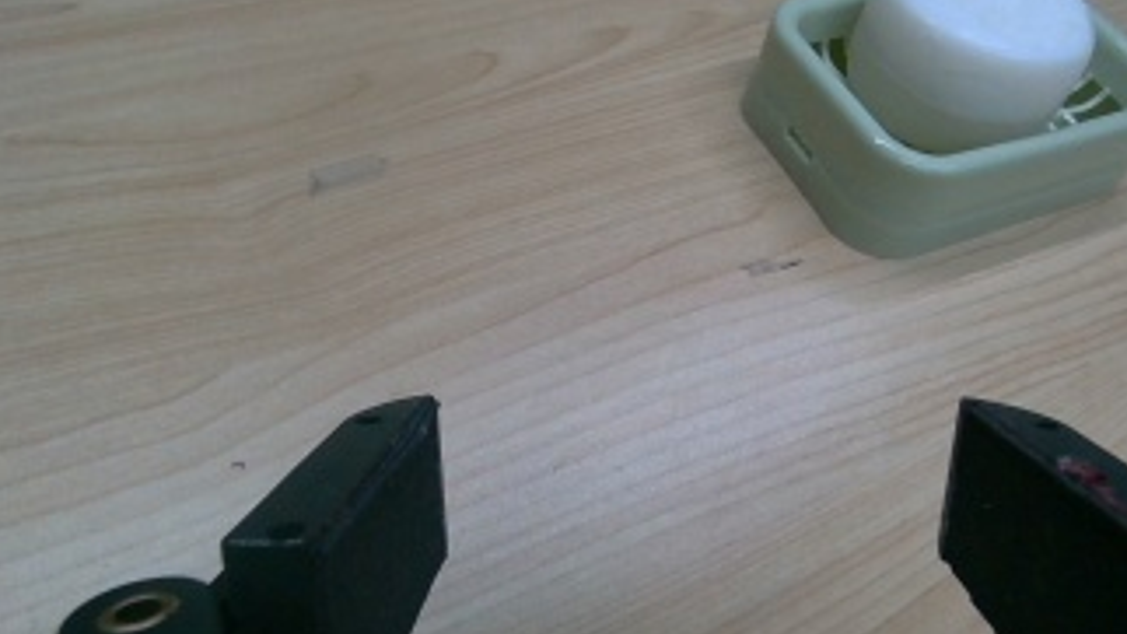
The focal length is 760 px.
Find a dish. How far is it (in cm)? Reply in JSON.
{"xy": [862, 176], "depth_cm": 21.6}
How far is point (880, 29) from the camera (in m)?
0.217
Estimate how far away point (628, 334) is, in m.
0.202
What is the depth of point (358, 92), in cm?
23.5
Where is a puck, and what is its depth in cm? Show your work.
Location: (971, 54)
Endpoints: (852, 68), (1086, 68)
Span in the image = 1086 - 852 = 234 px
Physical span ≈ 6.4 cm
Distance = focal length × physical span / span in the image = 760 × 6.4 / 234 = 20.8 cm
